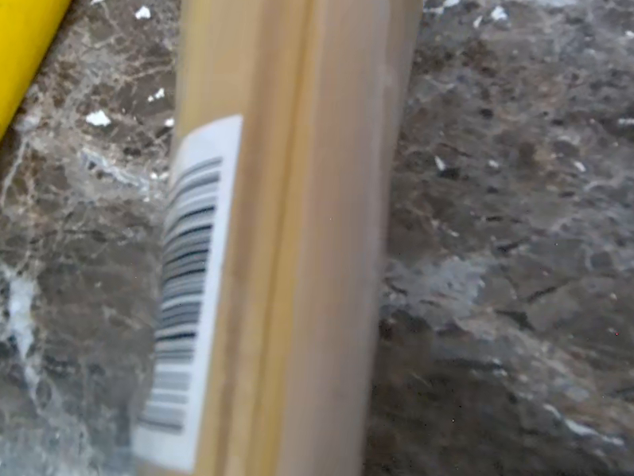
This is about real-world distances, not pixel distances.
range the point at <476, 204> to the point at <633, 417>:
5.0 centimetres
distance from camera to the point at <78, 48>:
15.0 centimetres
distance camera to the point at <476, 204>:
13.5 centimetres
distance from the point at <78, 48> to the point at <520, 315>:
13.7 centimetres
point-to-point distance the point at <500, 47>–the point at <122, 220>:
10.7 centimetres
the point at <122, 220> range from camera:
13.8 centimetres
